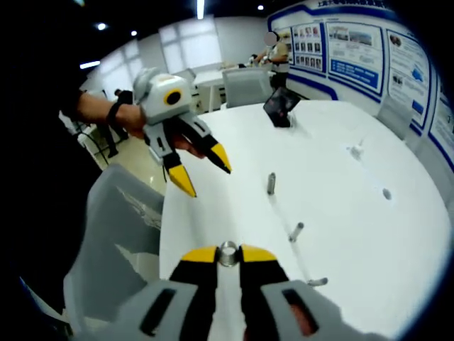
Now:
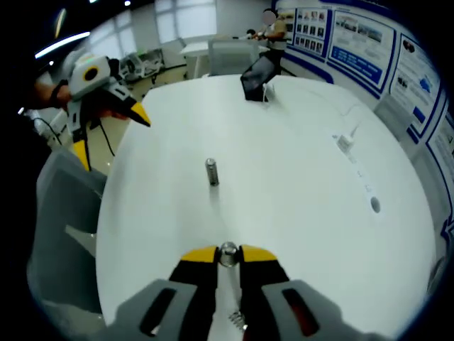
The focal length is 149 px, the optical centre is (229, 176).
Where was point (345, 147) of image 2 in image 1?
[358, 155]
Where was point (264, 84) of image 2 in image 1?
[288, 113]
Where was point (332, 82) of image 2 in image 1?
[336, 96]
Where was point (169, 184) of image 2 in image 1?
[233, 197]
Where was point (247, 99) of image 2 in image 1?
[275, 126]
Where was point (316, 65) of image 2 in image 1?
[318, 81]
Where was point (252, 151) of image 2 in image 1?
[292, 168]
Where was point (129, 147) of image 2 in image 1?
hidden
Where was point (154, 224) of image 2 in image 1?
[227, 229]
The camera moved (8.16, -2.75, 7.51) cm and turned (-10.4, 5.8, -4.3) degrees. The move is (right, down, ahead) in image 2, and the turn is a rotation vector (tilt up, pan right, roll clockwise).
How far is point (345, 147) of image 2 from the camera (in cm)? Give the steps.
In image 1: (358, 155)
Lens distortion: too large to triangulate
Depth by eye ≈ 27.8 cm
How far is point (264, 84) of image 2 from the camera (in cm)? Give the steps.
In image 1: (288, 113)
Lens distortion: too large to triangulate
Depth by eye ≈ 36.6 cm
